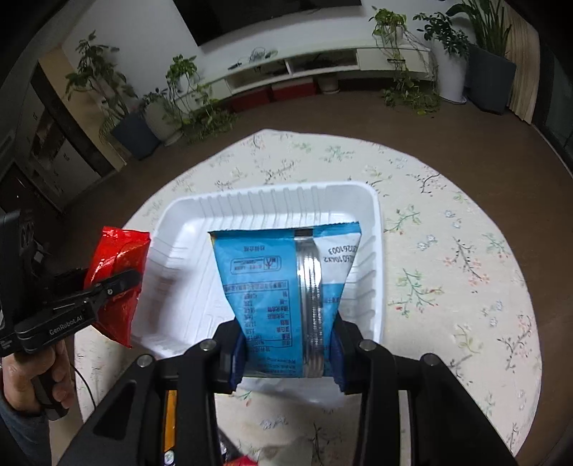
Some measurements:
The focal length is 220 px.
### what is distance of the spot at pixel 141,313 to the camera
It's roughly 21.4 cm from the lens.

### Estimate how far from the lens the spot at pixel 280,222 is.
Close to 23.5 cm.

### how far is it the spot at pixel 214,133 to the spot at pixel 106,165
It comes to 192.0 cm.

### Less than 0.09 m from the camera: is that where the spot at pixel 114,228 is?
No

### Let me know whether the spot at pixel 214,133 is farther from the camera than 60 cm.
Yes

